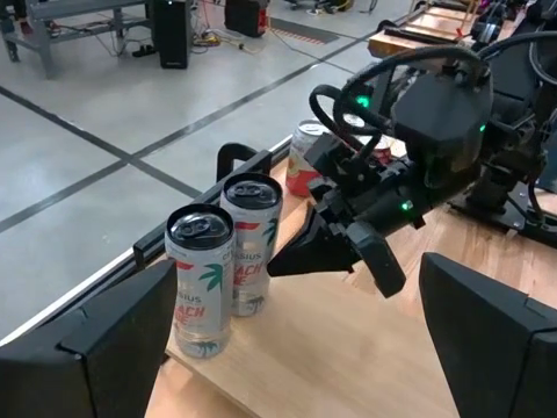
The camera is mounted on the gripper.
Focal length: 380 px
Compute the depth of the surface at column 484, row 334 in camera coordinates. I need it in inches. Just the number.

3.2

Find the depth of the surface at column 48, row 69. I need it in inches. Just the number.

119.7

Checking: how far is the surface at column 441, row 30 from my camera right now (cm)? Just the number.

179.5

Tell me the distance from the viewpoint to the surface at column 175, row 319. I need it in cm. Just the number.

34.5

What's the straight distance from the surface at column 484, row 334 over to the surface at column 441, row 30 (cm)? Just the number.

204.0

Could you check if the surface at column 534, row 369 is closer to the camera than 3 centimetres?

No.

